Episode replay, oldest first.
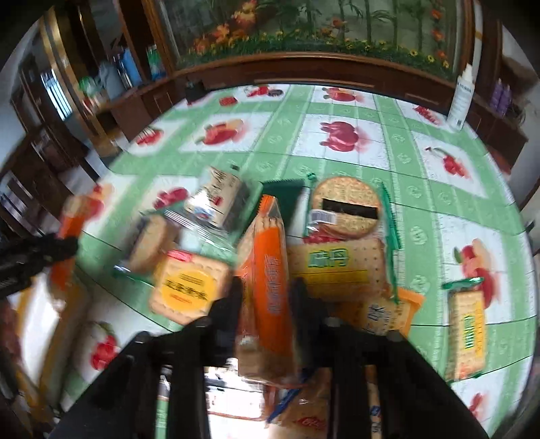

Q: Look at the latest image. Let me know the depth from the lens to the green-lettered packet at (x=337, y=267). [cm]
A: Maybe 14.5 cm.
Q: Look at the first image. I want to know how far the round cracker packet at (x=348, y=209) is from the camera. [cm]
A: Maybe 18.9 cm.
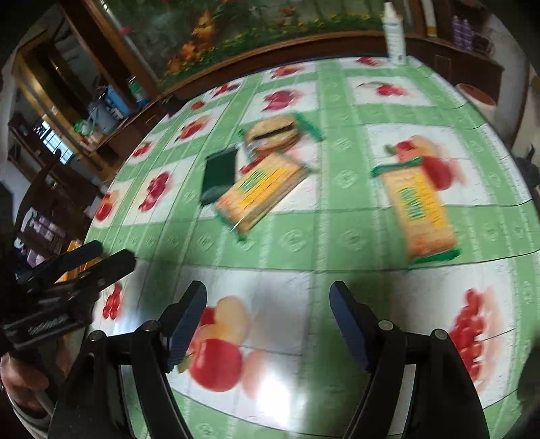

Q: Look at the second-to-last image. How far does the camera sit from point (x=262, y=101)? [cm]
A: The depth is 39.1 cm.
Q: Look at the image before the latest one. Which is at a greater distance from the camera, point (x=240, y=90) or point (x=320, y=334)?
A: That would be point (x=240, y=90).
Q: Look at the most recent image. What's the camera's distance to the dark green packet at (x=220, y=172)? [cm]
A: Depth: 26.2 cm.
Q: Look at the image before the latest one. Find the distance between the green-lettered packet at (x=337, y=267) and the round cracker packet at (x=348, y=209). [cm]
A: 6.9 cm
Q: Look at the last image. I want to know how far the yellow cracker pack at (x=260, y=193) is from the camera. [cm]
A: The yellow cracker pack at (x=260, y=193) sits about 19.9 cm away.
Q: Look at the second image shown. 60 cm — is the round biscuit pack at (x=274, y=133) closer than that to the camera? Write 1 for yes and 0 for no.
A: 1
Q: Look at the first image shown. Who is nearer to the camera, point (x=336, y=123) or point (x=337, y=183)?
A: Point (x=337, y=183) is nearer.
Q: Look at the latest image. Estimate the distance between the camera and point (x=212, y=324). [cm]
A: I'd say 16.7 cm.
